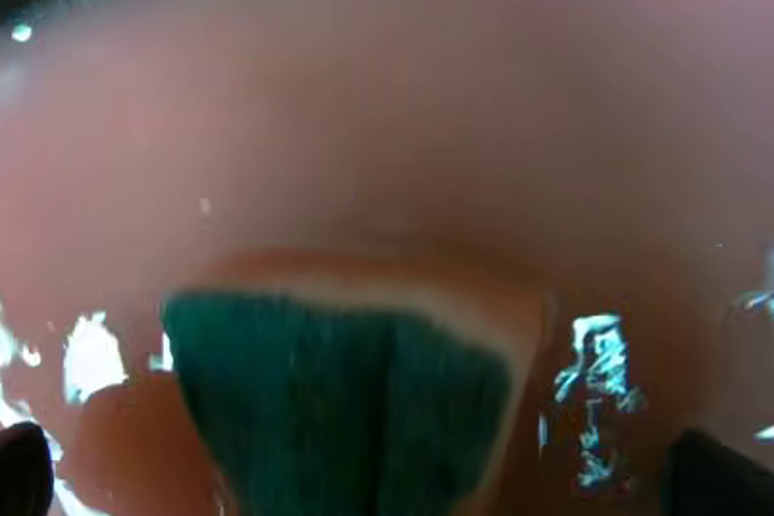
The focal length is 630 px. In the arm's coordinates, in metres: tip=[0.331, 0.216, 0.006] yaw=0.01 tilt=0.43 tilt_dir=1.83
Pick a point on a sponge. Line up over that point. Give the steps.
Sponge: pixel (355, 359)
Going straight down, the gripper lands at: (347, 459)
Gap right in the image ≈ 0.002 m
Gap up in the image ≈ 0.017 m
Image right, in the arm's axes = (cos(yaw), sin(yaw)) = (cos(0.01), sin(0.01)) = (1.000, 0.010)
Image up, in the arm's axes = (-sin(yaw), cos(yaw)) = (-0.010, 1.000)
Move = gap right * image right + gap up * image up = 0.002 * (1.000, 0.010) + 0.017 * (-0.010, 1.000) = (0.002, 0.017) m
Target = tip + move = (0.331, 0.216) + (0.002, 0.017) = (0.333, 0.233) m
Length of the move = sqrt(0.002^2 + 0.017^2) = 0.017 m
Lined up to begin with (within 0.02 m)? 0.017 < 0.02, so yes
